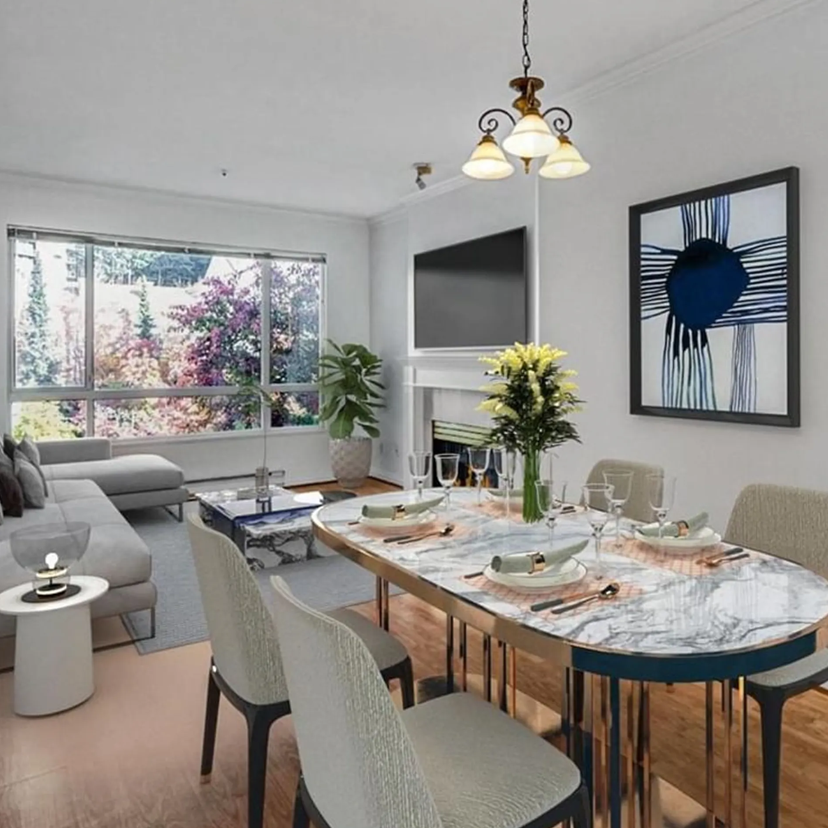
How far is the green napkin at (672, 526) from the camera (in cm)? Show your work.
Endpoints: (638, 532), (709, 518)
Actual size ≈ 19.4 cm
Size in pixels = √((709 − 638)² + (532 − 518)²) = 72 px
Focal length ≈ 740 px
Depth = focal length × actual size ÷ size in pixels = 740 × 19.4 ÷ 72 = 199.4 cm
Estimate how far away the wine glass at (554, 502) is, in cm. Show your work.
Endpoints: (551, 453), (552, 541)
Actual size ≈ 27.9 cm
Size in pixels = √((552 − 551)² + (541 − 453)²) = 88 px
Depth = focal length × actual size ÷ size in pixels = 740 × 27.9 ÷ 88 = 234.6 cm
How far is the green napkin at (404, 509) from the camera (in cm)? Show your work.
Endpoints: (361, 512), (441, 504)
Actual size ≈ 24.8 cm
Size in pixels = √((441 − 361)² + (512 − 504)²) = 80 px
Depth = focal length × actual size ÷ size in pixels = 740 × 24.8 ÷ 80 = 229.4 cm
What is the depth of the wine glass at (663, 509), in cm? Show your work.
Endpoints: (661, 471), (683, 532)
Actual size ≈ 17.9 cm
Size in pixels = √((683 − 661)² + (532 − 471)²) = 65 px
Depth = focal length × actual size ÷ size in pixels = 740 × 17.9 ÷ 65 = 203.8 cm
